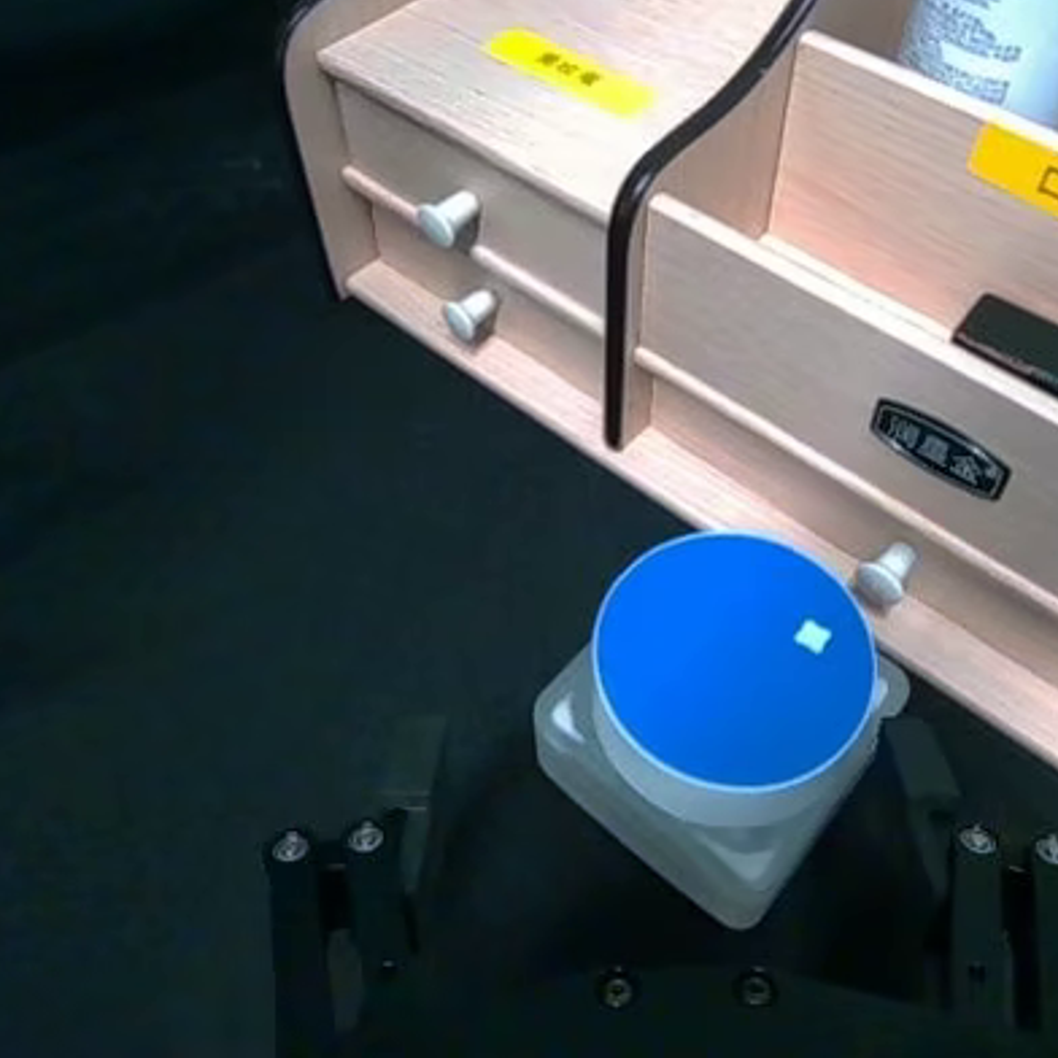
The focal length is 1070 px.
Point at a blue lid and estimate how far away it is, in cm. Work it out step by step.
Pixel: (738, 665)
Edges: (595, 662), (875, 662)
Apparent size = 875 - 595 = 280 px
Real size: about 5.2 cm
Distance = focal length * real size / apparent size = 1070 * 5.2 / 280 = 19.9 cm
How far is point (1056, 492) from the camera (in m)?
0.201
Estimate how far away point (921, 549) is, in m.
0.244
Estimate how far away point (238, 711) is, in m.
0.246
